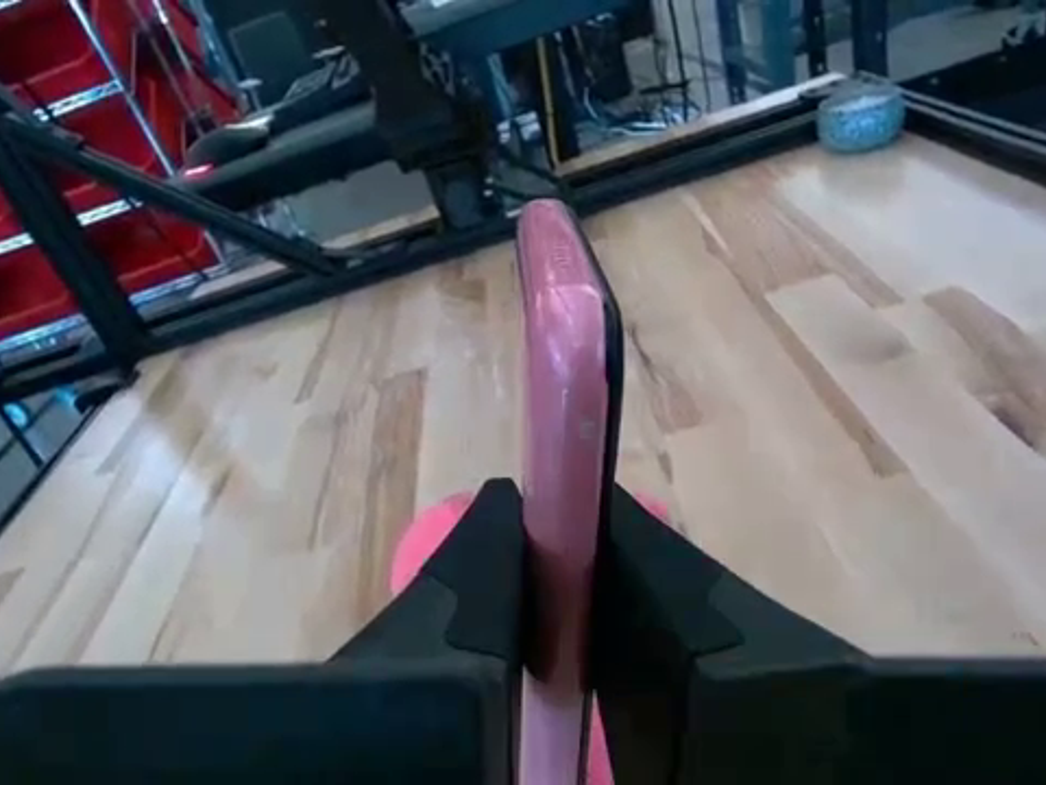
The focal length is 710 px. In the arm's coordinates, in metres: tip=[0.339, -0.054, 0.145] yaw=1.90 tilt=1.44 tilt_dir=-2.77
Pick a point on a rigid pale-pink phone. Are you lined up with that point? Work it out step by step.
Rigid pale-pink phone: at (563, 373)
Going straight down, the gripper lands: below the image
Offset right in the image: about 0.007 m
Offset up in the image: about -0.025 m (measured parallel to the ground, though from here the point appears above the landing spot)
Image right, in the arm's axes = (cos(yaw), sin(yaw)) = (cos(1.90), sin(1.90)) = (-0.323, 0.946)
Image up, in the arm's axes = (-sin(yaw), cos(yaw)) = (-0.946, -0.323)
Move = offset right * image right + offset up * image up = 0.007 * (-0.323, 0.946) + (-0.025) * (-0.946, -0.323) = (0.021, 0.015) m
Goal = tip + move = (0.339, -0.054) + (0.021, 0.015) = (0.360, -0.039) m
Distance to move = sqrt(0.021^2 + 0.015^2) = 0.026 m
Lined up (within 0.02 m)? 0.026 >= 0.02, so no
